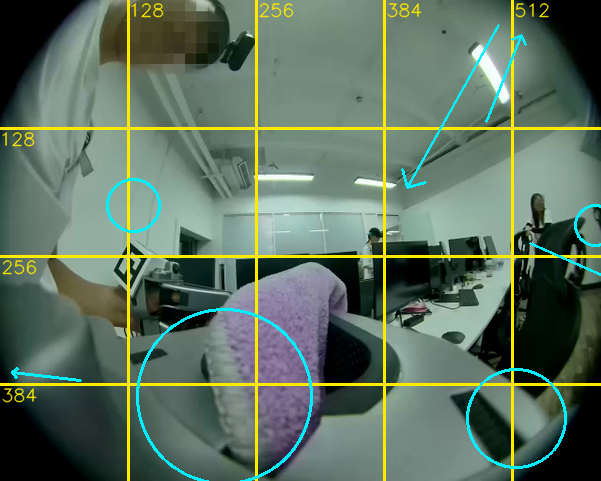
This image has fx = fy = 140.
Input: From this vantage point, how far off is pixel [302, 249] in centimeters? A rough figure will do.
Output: 328
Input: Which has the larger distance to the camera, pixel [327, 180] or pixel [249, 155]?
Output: pixel [327, 180]
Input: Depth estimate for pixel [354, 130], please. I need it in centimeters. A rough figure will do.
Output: 238
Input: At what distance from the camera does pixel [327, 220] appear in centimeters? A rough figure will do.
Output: 351
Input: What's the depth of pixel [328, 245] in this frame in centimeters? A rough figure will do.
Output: 339
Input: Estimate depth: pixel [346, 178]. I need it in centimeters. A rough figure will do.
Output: 384
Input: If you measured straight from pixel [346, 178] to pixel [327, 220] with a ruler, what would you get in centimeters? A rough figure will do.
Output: 148
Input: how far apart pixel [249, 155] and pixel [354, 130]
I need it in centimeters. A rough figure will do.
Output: 235
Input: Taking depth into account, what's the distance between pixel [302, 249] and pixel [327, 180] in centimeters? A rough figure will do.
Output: 202
